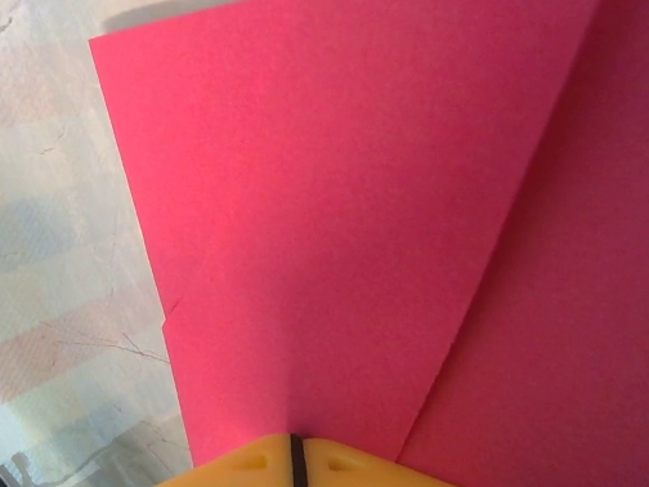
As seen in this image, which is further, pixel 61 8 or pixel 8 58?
pixel 8 58

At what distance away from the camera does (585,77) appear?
0.045 metres

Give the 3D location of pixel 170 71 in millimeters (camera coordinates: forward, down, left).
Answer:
(77, -26, 24)

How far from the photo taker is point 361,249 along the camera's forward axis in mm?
66

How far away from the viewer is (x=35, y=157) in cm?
12.4

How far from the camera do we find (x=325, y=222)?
68mm

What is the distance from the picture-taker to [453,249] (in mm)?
58

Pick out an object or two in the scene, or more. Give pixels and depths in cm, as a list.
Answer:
- paper [339,217]: 6.6 cm

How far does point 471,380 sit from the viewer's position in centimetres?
6.2

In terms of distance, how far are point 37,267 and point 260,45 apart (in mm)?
124

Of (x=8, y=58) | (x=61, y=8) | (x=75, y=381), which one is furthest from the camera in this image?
(x=75, y=381)

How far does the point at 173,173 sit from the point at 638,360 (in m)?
0.071

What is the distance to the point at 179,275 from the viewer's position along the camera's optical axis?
0.318 ft

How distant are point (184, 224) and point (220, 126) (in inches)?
0.90

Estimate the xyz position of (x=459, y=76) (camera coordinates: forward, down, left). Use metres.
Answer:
(0.051, -0.016, -0.013)

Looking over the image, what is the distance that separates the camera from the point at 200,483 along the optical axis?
0.225 ft

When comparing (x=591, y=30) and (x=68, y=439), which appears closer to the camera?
(x=591, y=30)

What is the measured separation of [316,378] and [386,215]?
0.106 feet
